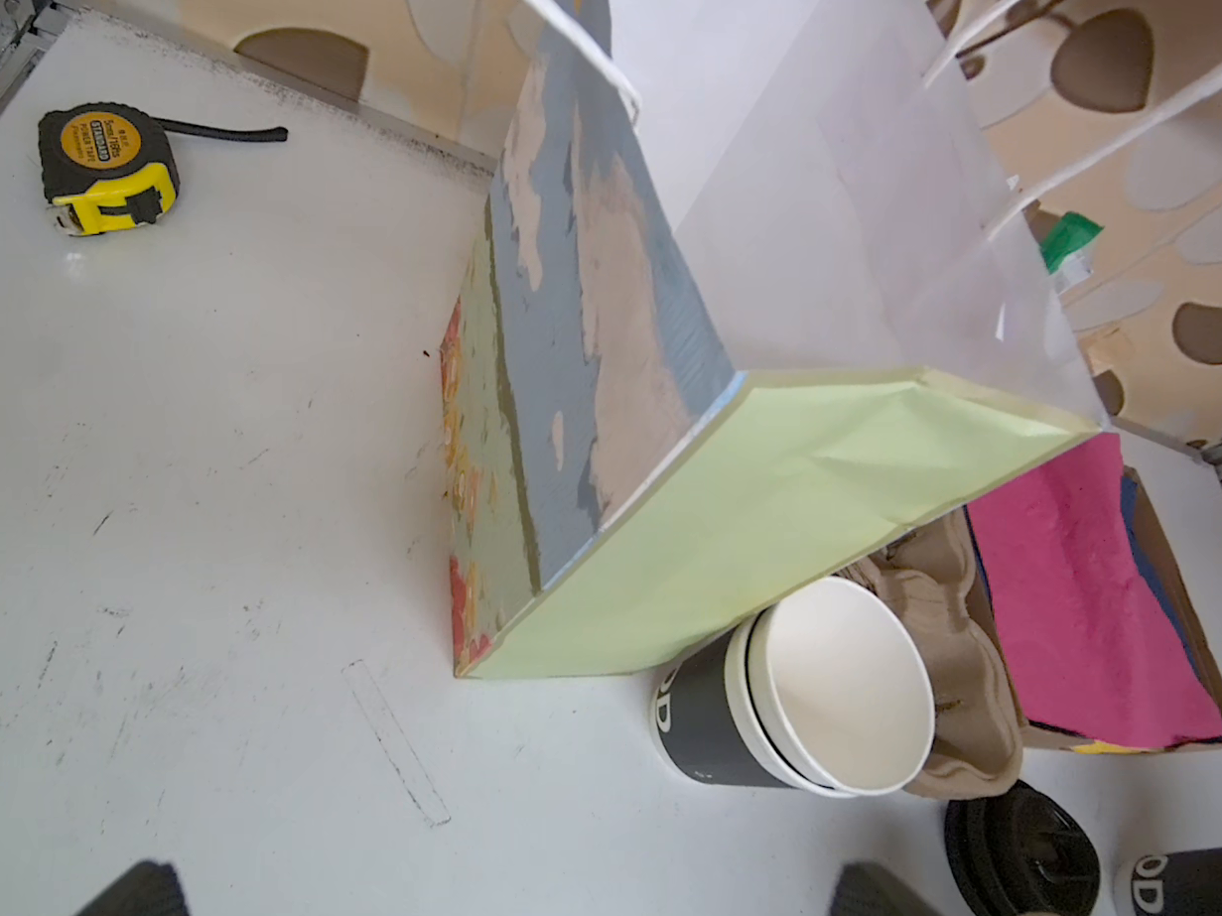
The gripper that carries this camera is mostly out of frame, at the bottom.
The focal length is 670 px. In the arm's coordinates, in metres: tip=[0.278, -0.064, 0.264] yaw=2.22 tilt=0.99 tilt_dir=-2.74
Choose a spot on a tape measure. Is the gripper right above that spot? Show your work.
Tape measure: pixel (107, 162)
Spot straight below the gripper: (325, 894)
Gap right in the picture ≈ -0.167 m
Gap up in the picture ≈ 0.347 m
Picture right, in the arm's axes = (cos(yaw), sin(yaw)) = (cos(2.22), sin(2.22)) = (-0.605, 0.797)
Picture up, in the arm's axes = (-sin(yaw), cos(yaw)) = (-0.797, -0.605)
Move = gap right × picture right + gap up × picture up = -0.167 × (-0.605, 0.797) + 0.347 × (-0.797, -0.605) = (-0.176, -0.343) m
New position = tip + move = (0.278, -0.064) + (-0.176, -0.343) = (0.102, -0.407) m
Distance to move = √((-0.176)² + (-0.343)²) = 0.386 m
Lined up (within 0.02 m)? 0.386 ≥ 0.02, so no
